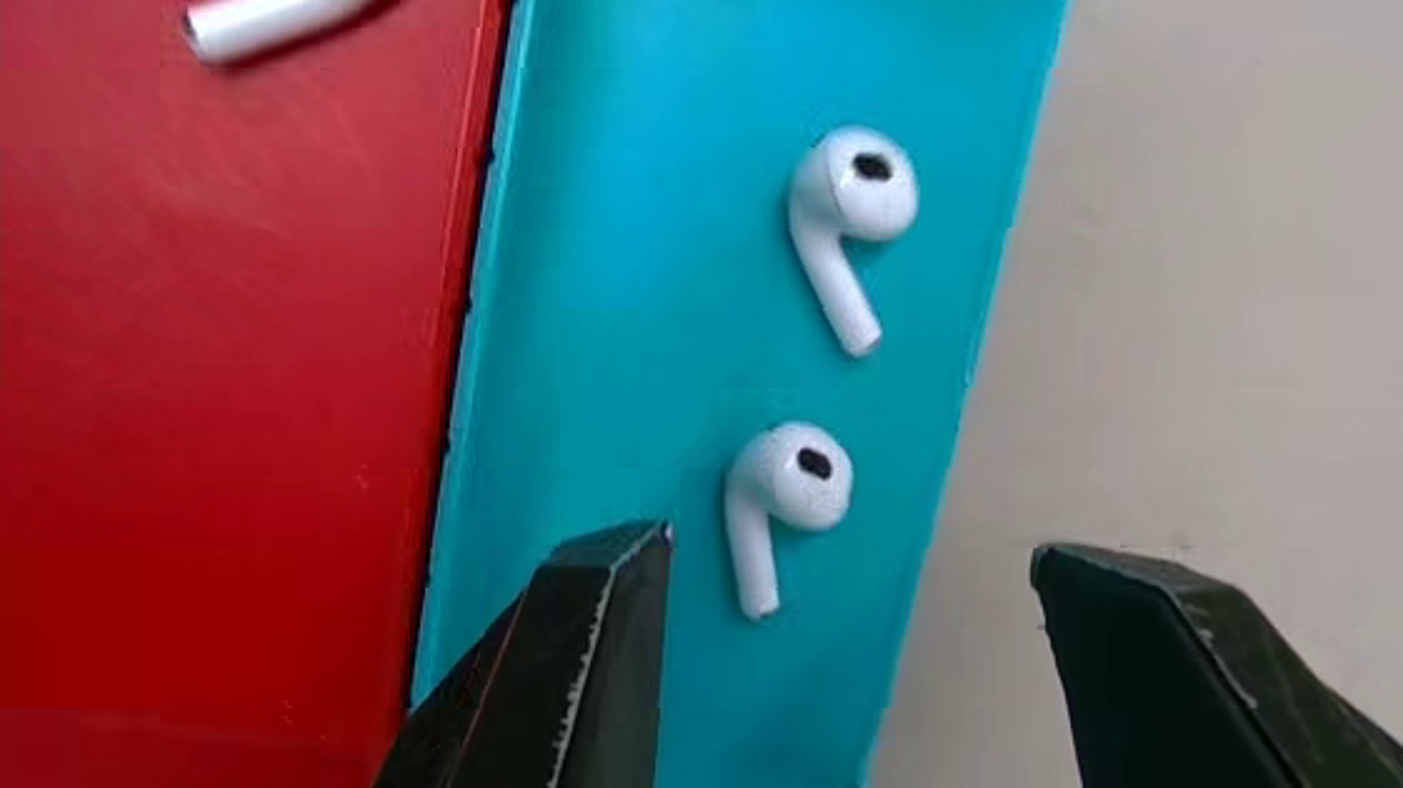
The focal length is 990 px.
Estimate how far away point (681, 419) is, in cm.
13.8
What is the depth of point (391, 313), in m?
0.13
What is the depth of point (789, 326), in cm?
13.9
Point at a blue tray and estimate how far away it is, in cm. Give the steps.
Position in the image: (691, 43)
Opposite edges: (465, 328), (959, 421)
Size in pixels = sqrt((959 - 465)^2 + (421 - 328)^2) = 503 px
Physical size: about 7.1 cm
Distance = focal length * physical size / size in pixels = 990 * 7.1 / 503 = 14.0 cm
